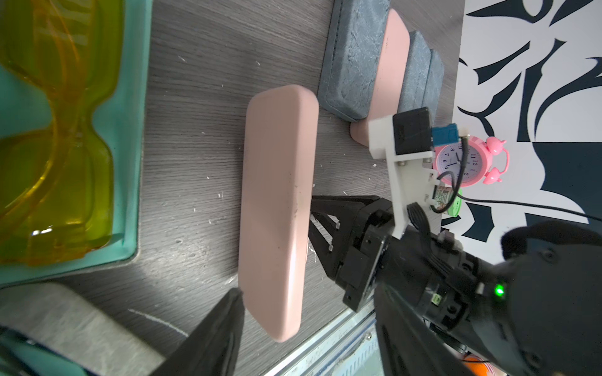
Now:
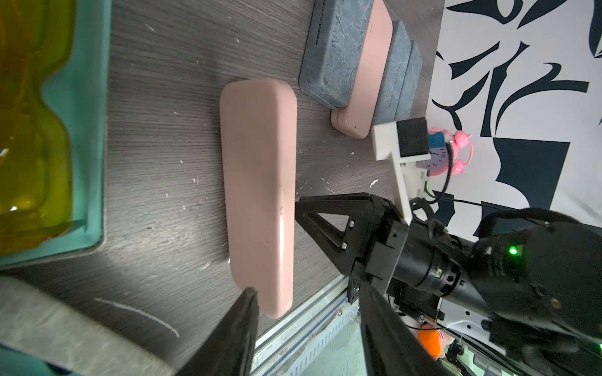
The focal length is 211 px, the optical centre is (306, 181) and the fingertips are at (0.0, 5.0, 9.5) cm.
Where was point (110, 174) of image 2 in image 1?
[145, 191]
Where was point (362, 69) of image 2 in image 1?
[380, 80]
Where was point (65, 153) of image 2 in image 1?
[108, 173]
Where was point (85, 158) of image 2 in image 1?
[124, 177]
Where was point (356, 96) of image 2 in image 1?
[375, 107]
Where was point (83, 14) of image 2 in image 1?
[126, 51]
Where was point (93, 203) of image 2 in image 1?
[129, 218]
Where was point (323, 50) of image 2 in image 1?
[339, 65]
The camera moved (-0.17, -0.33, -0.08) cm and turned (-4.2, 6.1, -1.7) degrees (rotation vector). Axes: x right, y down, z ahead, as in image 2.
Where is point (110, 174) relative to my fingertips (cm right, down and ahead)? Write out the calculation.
In image 1: (145, 191)
Lens distortion: small
With the camera's turn undone = (145, 191) rotated by (4.2, -6.1, 1.7) degrees = (106, 170)
Parallax in x = 106 − 110 = -4 px, too small to triangulate
Depth by eye ≈ 13.3 cm
Right of the camera = (x − centre x) × depth ÷ focal length = (110 − 306) × 13.3 ÷ 211 = -12.4 cm
Down from the camera = (y − centre y) × depth ÷ focal length = (174 − 181) × 13.3 ÷ 211 = -0.4 cm
Offset = (right, down, depth) − fingertips = (-12.4, -0.4, 13.3) − (0.0, 5.0, 9.5) = (-12.4, -5.4, 3.8) cm
Between the fingers? no
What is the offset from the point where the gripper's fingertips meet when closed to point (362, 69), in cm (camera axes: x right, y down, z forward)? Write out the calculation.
In image 1: (380, 80)
Lens distortion: small
With the camera's turn undone = (380, 80) rotated by (4.2, -6.1, 1.7) degrees = (361, 66)
Parallax in y = 66 − 69 = -3 px, too small to triangulate
Depth by eye ≈ 27.0 cm
Right of the camera ≈ 7.2 cm
Down from the camera ≈ -13.4 cm
Offset = (right, down, depth) − fingertips = (7.2, -13.4, 27.0) − (0.0, 5.0, 9.5) = (7.2, -18.4, 17.5) cm
Between the fingers? no
